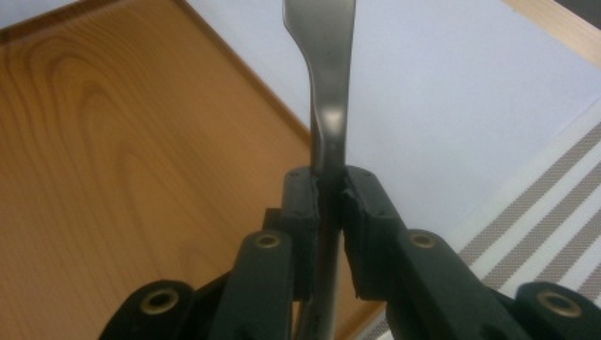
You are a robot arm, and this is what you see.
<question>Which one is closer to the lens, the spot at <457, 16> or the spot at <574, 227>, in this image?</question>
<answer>spot at <574, 227></answer>
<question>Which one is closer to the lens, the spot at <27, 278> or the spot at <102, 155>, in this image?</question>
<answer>spot at <27, 278></answer>
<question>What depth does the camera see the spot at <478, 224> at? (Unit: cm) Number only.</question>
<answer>23</answer>
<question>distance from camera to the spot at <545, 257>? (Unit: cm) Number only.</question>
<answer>22</answer>
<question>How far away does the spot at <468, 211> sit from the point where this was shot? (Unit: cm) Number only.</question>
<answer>24</answer>
